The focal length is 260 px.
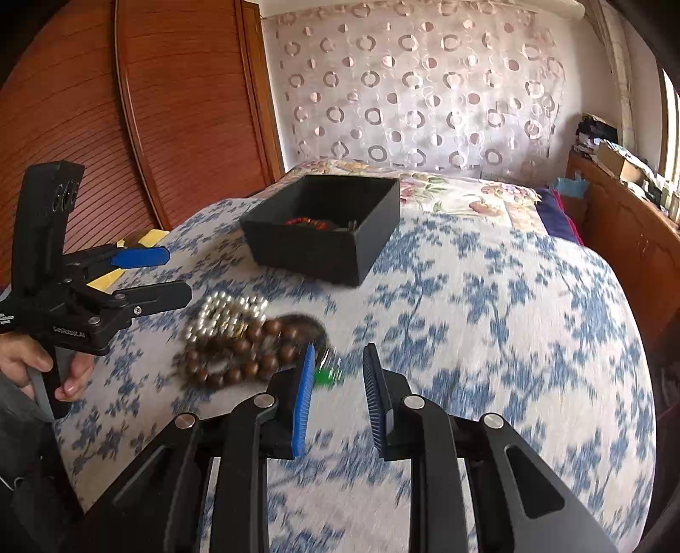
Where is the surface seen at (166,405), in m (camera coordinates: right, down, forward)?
(-0.134, 0.092, 0.157)

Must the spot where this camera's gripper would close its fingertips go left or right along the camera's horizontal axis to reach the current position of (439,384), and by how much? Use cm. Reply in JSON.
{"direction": "right", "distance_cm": 6.4}

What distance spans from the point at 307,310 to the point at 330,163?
136.4 centimetres

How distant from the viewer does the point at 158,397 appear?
16.2cm

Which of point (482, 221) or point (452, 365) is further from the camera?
point (482, 221)

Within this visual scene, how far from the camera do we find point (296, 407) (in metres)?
0.077

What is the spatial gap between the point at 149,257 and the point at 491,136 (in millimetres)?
2133

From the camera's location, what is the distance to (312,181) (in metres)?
0.317

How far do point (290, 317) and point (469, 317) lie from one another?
141 mm

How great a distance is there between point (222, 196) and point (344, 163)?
0.708 m

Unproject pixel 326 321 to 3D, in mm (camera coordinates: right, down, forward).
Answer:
(-9, 27, 207)

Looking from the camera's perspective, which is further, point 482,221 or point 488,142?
point 488,142

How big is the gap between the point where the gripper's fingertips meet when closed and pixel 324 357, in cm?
4.2

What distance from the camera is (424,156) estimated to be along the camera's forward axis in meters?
1.807

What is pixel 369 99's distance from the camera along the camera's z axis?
1.647 metres

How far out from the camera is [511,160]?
4.912 feet

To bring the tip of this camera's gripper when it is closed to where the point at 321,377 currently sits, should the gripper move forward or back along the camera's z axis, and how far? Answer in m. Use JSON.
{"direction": "forward", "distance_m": 0.029}

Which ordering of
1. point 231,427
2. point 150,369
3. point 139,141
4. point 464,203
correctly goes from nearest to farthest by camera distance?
point 231,427, point 150,369, point 139,141, point 464,203

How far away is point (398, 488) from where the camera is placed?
0.355 feet

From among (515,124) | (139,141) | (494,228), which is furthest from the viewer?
(515,124)

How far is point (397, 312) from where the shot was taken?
205 millimetres

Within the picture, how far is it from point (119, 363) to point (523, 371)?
35.7cm

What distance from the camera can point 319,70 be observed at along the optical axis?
1.582m

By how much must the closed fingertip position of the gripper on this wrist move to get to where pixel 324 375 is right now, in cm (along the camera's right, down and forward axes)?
(-1.0, 1.9, 2.9)

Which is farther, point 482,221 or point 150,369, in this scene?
point 482,221

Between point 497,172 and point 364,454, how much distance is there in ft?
7.107

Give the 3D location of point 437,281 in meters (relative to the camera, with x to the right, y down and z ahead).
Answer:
(0.089, -0.005, 0.224)
